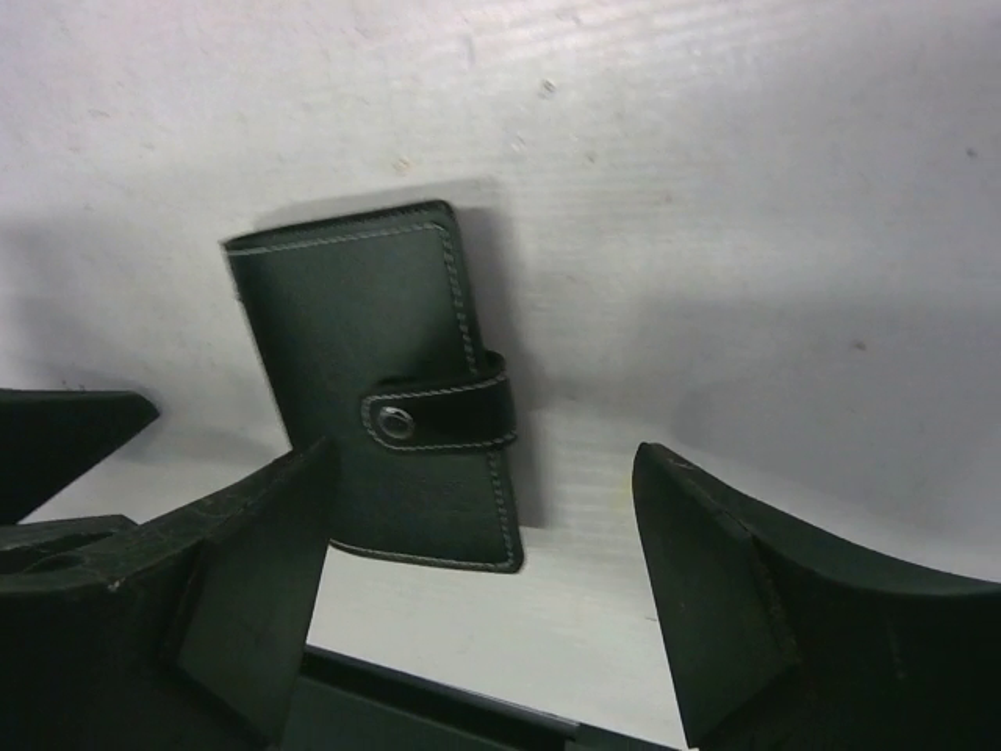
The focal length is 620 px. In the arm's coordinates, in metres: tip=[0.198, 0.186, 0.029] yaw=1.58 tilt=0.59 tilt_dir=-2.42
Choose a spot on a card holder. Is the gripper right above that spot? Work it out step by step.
Card holder: at (360, 309)
Spot straight below the gripper: (503, 429)
Offset right in the picture: about -0.041 m
Offset up in the picture: about 0.027 m
Picture right, in the arm's axes = (cos(yaw), sin(yaw)) = (cos(1.58), sin(1.58)) = (-0.009, 1.000)
Picture up, in the arm's axes = (-sin(yaw), cos(yaw)) = (-1.000, -0.009)
Move = offset right * picture right + offset up * picture up = -0.041 * (-0.009, 1.000) + 0.027 * (-1.000, -0.009) = (-0.027, -0.041) m
New position = tip + move = (0.198, 0.186) + (-0.027, -0.041) = (0.171, 0.145) m
Distance to move = sqrt((-0.027)^2 + (-0.041)^2) = 0.049 m
Lined up (within 0.02 m)? 0.049 >= 0.02, so no
